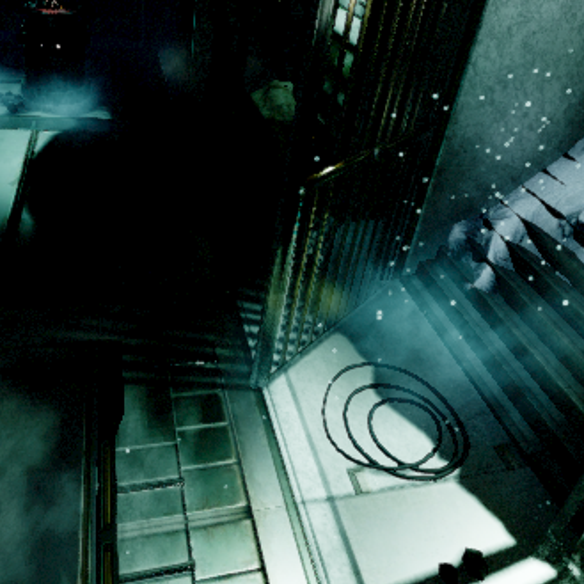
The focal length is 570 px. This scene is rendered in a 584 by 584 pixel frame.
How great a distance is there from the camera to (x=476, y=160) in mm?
4525

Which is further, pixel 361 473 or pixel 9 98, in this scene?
pixel 9 98

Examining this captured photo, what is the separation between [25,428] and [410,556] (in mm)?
2199

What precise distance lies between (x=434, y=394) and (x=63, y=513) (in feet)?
7.92

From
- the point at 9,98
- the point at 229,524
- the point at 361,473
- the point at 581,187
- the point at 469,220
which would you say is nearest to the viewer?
the point at 229,524

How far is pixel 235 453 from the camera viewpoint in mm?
3478

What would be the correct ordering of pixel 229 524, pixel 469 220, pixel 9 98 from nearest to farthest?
pixel 229 524 → pixel 469 220 → pixel 9 98

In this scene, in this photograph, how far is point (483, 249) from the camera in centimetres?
477

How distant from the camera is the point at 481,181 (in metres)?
4.68

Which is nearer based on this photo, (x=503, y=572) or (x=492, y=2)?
(x=503, y=572)

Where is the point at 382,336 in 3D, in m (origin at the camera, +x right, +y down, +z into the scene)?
(0.68, 0.30, 4.49)

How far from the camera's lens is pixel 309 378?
13.2 ft

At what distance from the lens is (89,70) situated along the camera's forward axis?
8644mm

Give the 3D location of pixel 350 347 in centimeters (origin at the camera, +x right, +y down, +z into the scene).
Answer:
(42, 37, 434)

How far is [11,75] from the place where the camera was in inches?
314

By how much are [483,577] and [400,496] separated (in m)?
0.54

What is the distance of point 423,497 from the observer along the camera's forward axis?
3.48 m

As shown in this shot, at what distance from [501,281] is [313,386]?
172cm

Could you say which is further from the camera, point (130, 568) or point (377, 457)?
point (377, 457)

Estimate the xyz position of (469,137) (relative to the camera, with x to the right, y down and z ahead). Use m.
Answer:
(1.38, -1.22, 4.36)

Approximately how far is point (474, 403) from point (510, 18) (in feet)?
8.79

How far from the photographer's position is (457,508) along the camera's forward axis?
11.4ft

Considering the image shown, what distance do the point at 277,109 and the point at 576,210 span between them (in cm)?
287
